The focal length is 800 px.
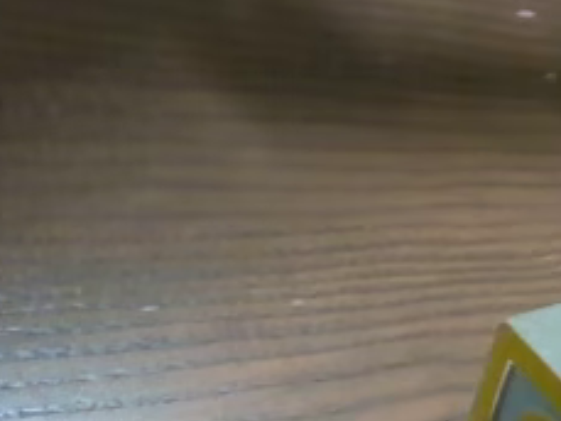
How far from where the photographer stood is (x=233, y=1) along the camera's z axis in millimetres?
168

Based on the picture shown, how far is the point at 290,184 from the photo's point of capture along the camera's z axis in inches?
6.88

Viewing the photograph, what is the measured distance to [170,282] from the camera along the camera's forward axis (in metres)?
0.166

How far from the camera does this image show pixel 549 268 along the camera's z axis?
0.206 m

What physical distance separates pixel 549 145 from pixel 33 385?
132mm

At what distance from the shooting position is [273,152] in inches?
6.80

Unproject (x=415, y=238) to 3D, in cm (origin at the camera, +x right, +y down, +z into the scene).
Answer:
(3.2, 0.7, 18.8)

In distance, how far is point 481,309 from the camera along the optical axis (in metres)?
0.197

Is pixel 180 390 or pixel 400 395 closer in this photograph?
pixel 180 390

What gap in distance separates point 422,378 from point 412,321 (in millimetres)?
14

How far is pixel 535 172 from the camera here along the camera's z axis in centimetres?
20.2

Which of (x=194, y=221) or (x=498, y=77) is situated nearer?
(x=194, y=221)

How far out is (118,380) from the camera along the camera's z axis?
6.43 inches

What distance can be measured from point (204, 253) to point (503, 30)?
0.304 feet

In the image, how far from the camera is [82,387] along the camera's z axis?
0.528 ft

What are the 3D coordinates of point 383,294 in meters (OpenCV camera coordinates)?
(0.024, 0.020, 0.185)

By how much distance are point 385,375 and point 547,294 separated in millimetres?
52

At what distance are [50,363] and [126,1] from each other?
0.223ft

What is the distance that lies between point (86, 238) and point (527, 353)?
0.093 metres

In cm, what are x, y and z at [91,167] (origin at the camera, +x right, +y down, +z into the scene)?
(-3.3, -0.8, 15.9)

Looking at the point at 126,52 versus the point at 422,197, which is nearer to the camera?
the point at 126,52
